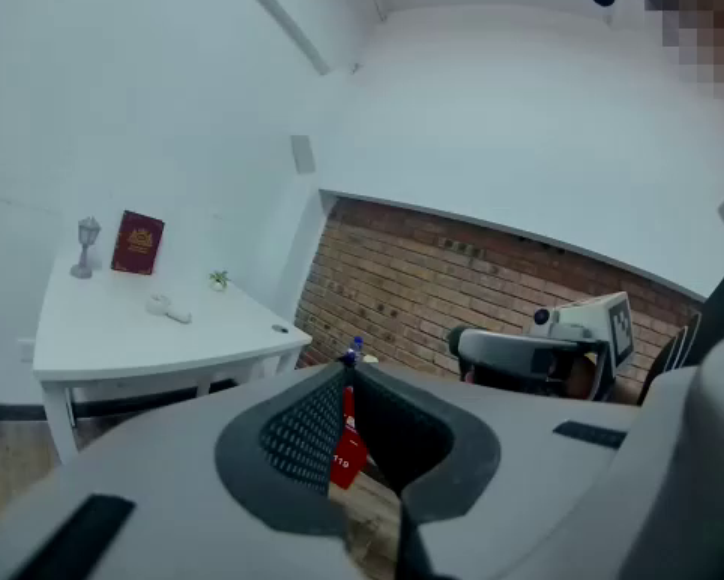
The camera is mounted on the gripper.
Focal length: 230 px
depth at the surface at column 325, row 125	1.048 m.
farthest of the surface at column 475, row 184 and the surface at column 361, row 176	The surface at column 361, row 176.
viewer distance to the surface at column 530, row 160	0.763 m.
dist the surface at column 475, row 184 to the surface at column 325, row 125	0.862 m.
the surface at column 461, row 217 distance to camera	0.916 m.
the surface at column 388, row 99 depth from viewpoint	1.017 m.
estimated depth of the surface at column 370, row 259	1.216 m.
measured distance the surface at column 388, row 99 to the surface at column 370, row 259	0.934 m.
